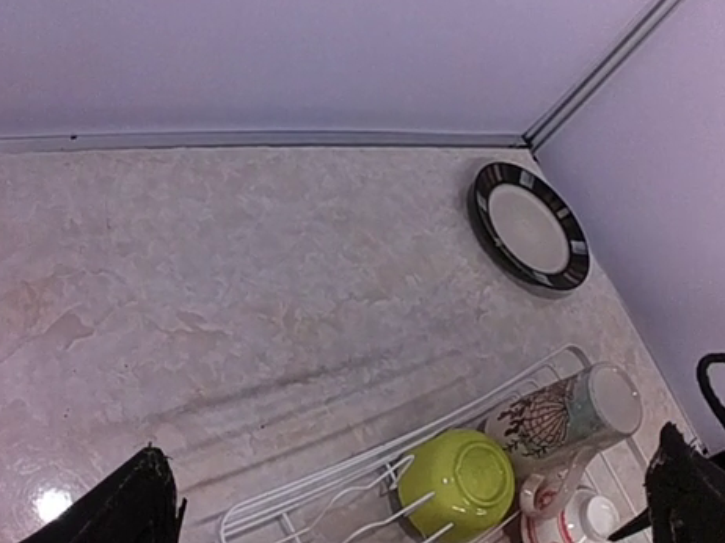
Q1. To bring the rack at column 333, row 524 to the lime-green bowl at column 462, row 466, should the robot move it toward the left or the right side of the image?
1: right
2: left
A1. 1

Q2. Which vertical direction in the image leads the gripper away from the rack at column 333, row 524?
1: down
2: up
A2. 2

